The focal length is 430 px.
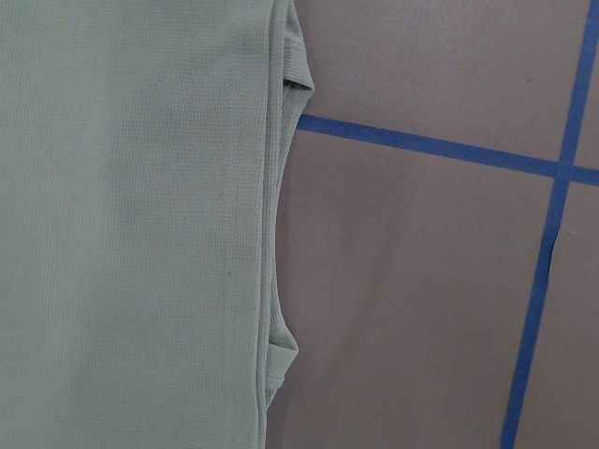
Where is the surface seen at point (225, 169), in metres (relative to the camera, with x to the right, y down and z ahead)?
(-0.044, -0.031, 0.253)

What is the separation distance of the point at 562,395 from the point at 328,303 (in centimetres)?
16.3

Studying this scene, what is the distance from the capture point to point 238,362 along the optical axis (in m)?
0.257

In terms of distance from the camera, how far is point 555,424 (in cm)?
27.8

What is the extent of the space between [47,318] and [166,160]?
0.119 metres

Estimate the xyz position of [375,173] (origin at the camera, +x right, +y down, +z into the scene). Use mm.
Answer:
(47, -31, 268)

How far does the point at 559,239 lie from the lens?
0.274 metres

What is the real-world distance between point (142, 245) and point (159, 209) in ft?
0.079

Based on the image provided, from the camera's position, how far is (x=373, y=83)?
266 mm

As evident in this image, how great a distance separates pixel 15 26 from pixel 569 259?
368mm

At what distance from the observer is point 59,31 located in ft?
0.841

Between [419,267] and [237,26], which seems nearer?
[237,26]

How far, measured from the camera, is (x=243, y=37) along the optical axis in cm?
24.9

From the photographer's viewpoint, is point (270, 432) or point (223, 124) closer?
point (223, 124)

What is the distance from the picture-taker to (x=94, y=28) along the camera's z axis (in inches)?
10.11

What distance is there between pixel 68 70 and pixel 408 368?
0.276 metres

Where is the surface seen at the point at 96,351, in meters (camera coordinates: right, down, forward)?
(-0.122, 0.077, 0.260)

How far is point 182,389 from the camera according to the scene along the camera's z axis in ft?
0.847

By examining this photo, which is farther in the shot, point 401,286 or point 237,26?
point 401,286

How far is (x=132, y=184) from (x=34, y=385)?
135 mm

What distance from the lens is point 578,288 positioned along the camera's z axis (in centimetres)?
27.5
